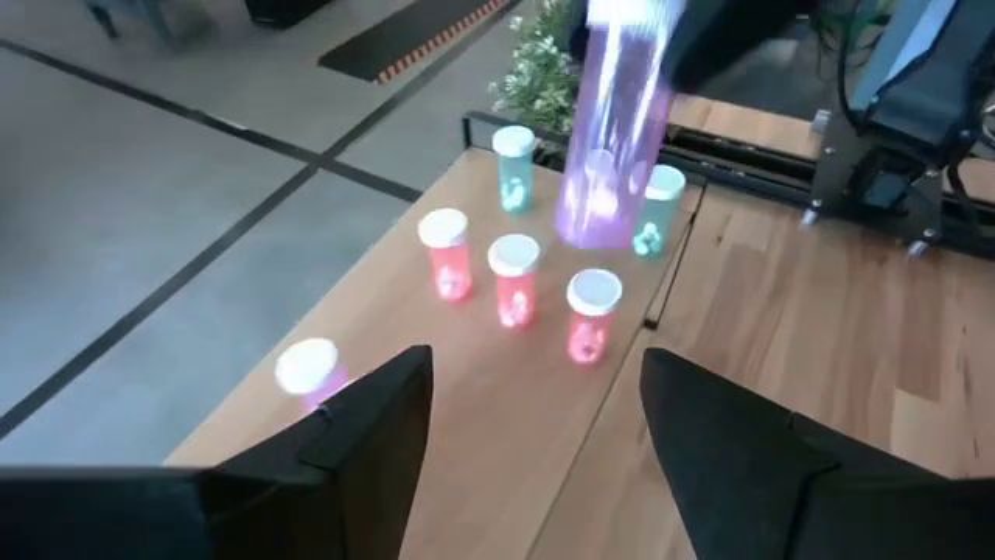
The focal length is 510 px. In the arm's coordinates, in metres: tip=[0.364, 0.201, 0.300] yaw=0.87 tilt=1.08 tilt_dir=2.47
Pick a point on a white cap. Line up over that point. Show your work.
White cap: at (596, 285)
Spot straight below the gripper: below the image
Gap right in the image ≈ 0.032 m
Gap up in the image ≈ 0.115 m
Image right, in the arm's axes = (cos(yaw), sin(yaw)) = (cos(0.87), sin(0.87)) = (0.645, 0.764)
Image up, in the arm's axes = (-sin(yaw), cos(yaw)) = (-0.764, 0.645)
Move = gap right × image right + gap up × image up = 0.032 × (0.645, 0.764) + 0.115 × (-0.764, 0.645) = (-0.067, 0.099) m
Target = tip + move = (0.364, 0.201) + (-0.067, 0.099) = (0.297, 0.300) m
Length of the move = √((-0.067)² + 0.099²) = 0.120 m
Lined up already (within 0.02 m)? 0.120 ≥ 0.02, so no
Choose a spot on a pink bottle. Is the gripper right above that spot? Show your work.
Pink bottle: at (513, 254)
Spot straight below the gripper: below the image
Gap right in the image ≈ -0.009 m
Gap up in the image ≈ 0.140 m
Image right, in the arm's axes = (cos(yaw), sin(yaw)) = (cos(0.87), sin(0.87)) = (0.645, 0.764)
Image up, in the arm's axes = (-sin(yaw), cos(yaw)) = (-0.764, 0.645)
Move = gap right × image right + gap up × image up = -0.009 × (0.645, 0.764) + 0.140 × (-0.764, 0.645) = (-0.113, 0.083) m
Target = tip + move = (0.364, 0.201) + (-0.113, 0.083) = (0.251, 0.284) m
Length of the move = √((-0.113)² + 0.083²) = 0.140 m
Lined up (within 0.02 m)? 0.140 ≥ 0.02, so no
